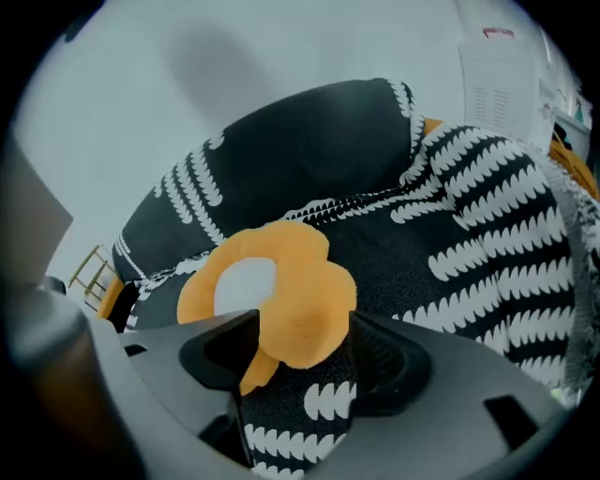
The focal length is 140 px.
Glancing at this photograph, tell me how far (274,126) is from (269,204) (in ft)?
0.616

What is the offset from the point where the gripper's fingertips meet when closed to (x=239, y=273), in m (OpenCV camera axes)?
(-0.101, 0.001, 0.118)

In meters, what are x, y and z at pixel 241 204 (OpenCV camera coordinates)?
(-0.159, -0.093, 0.341)

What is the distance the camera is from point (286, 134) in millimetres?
272

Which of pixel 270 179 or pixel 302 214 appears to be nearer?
pixel 270 179

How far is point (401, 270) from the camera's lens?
0.184 metres

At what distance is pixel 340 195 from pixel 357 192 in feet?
0.145

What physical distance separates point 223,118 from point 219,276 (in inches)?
15.40

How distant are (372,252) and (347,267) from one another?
5.1 cm

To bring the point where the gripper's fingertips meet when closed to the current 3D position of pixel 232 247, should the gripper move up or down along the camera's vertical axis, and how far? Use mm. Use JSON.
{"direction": "up", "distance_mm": 41}

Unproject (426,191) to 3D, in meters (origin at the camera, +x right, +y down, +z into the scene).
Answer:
(0.298, -0.121, 0.273)

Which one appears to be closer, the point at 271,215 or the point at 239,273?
the point at 239,273

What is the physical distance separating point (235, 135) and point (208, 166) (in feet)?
0.333

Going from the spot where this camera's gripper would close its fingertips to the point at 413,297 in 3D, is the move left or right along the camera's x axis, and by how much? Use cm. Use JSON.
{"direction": "right", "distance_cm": 15.3}

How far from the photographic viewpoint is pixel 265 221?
0.379m

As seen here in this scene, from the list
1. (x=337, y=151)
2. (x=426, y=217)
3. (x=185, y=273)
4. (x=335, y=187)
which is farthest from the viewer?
(x=185, y=273)

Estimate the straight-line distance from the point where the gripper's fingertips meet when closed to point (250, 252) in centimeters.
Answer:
16.7

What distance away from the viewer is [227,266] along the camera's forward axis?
245mm

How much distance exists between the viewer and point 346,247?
0.259 meters

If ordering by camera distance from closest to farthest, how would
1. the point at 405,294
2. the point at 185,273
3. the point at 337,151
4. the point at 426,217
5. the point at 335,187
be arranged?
1. the point at 405,294
2. the point at 426,217
3. the point at 337,151
4. the point at 335,187
5. the point at 185,273

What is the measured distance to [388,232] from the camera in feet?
0.786

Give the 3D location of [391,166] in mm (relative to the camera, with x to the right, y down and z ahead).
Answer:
(217, -185, 296)

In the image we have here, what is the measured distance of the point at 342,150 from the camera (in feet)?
0.937

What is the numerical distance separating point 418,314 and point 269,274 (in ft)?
0.689

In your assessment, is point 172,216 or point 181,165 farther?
point 172,216

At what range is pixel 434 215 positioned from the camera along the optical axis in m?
0.212

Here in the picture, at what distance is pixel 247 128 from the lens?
0.873 ft
